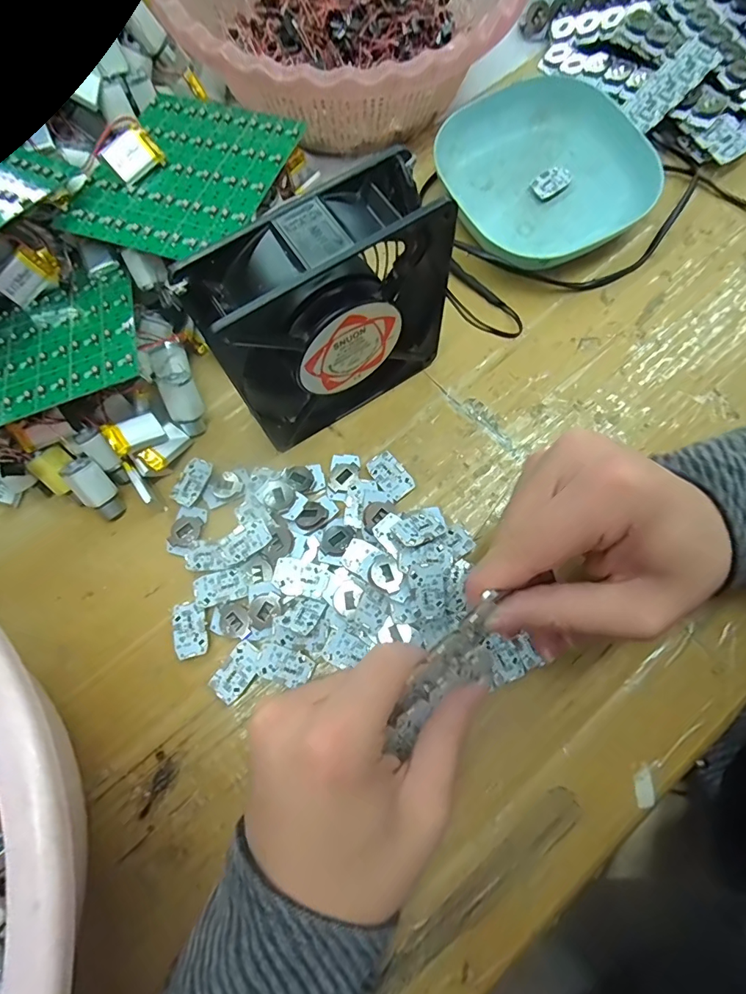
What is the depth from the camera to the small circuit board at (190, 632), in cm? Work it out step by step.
Edges: (186, 602), (192, 658)
Actual span across the line of sight: about 3.1 cm
Span in pixels = sqrt((192 - 186)^2 + (658 - 602)^2) = 56 px
Focal length: about 460 px
Depth = focal length * actual span / span in pixels = 460 * 3.1 / 56 = 25.5 cm
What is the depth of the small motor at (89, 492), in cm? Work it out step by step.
Edges: (70, 462), (118, 518)
Actual span across the line of sight: about 4.3 cm
Span in pixels = sqrt((118 - 70)^2 + (518 - 462)^2) = 74 px
Depth = focal length * actual span / span in pixels = 460 * 4.3 / 74 = 26.7 cm
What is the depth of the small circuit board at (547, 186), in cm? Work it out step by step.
Edges: (533, 196), (569, 171)
Actual span across the line of sight: about 3.1 cm
Span in pixels = sqrt((569 - 533)^2 + (196 - 171)^2) = 44 px
Depth = focal length * actual span / span in pixels = 460 * 3.1 / 44 = 32.4 cm
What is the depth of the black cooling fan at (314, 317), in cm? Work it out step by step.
Edges: (210, 352), (456, 206)
Actual span across the line of sight: about 14.8 cm
Span in pixels = sqrt((456 - 210)^2 + (352 - 206)^2) = 286 px
Depth = focal length * actual span / span in pixels = 460 * 14.8 / 286 = 23.8 cm
